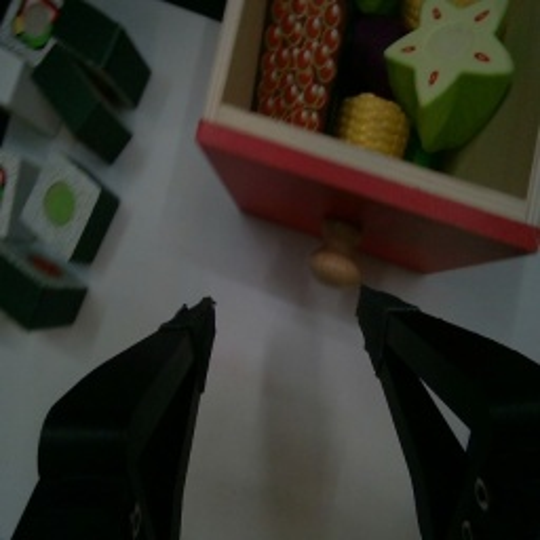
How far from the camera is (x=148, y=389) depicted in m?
0.081

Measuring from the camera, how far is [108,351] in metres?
0.242

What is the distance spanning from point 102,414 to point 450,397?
84mm

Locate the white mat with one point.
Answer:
[150, 233]

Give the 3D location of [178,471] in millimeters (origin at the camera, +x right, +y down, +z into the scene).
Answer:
(-29, 48, 103)

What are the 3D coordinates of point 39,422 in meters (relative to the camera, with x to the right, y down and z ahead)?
(-0.173, 0.086, 0.243)

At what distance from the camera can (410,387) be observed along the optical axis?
117mm

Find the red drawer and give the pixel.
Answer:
(370, 201)

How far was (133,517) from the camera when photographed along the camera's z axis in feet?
0.241

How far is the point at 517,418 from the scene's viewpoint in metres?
0.071

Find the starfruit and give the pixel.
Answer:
(450,64)

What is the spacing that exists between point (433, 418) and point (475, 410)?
0.038 m

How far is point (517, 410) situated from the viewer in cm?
7.1

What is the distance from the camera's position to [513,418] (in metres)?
0.071

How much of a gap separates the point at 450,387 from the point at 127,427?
0.078 m

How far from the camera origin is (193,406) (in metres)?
0.117
